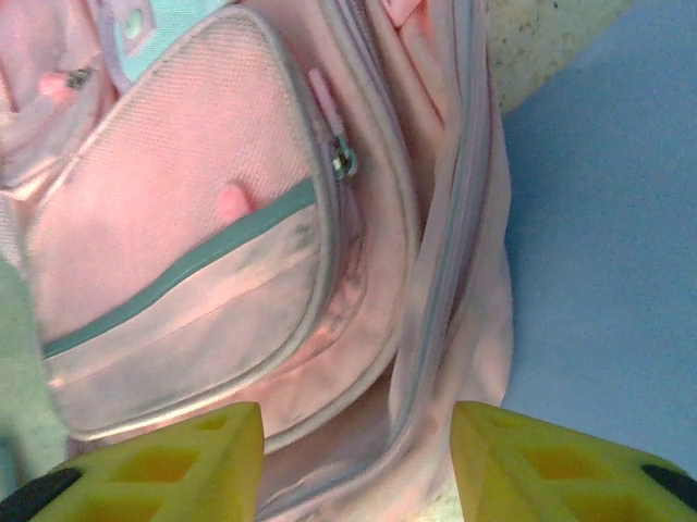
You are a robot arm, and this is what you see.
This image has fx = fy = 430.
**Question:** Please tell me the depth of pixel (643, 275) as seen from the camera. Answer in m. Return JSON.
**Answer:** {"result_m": 0.141}

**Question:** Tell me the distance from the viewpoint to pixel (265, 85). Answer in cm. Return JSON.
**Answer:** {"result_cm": 15.4}

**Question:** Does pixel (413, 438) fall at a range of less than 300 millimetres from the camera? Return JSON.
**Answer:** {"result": true}

